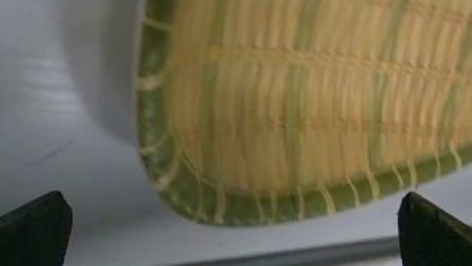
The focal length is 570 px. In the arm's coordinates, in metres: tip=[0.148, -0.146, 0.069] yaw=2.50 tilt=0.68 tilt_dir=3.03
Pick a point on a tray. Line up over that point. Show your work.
Tray: at (355, 0)
Spot straight below the gripper: (172, 144)
Offset right in the image ≈ 0.090 m
Offset up in the image ≈ 0.023 m
Image right, in the arm's axes = (cos(yaw), sin(yaw)) = (cos(2.50), sin(2.50)) = (-0.801, 0.598)
Image up, in the arm's axes = (-sin(yaw), cos(yaw)) = (-0.598, -0.801)
Move = offset right × image right + offset up × image up = 0.090 × (-0.801, 0.598) + 0.023 × (-0.598, -0.801) = (-0.086, 0.035) m
Goal = tip + move = (0.148, -0.146) + (-0.086, 0.035) = (0.062, -0.111) m
Distance to move = √((-0.086)² + 0.035²) = 0.093 m
Lined up already (within 0.02 m)? 0.093 ≥ 0.02, so no
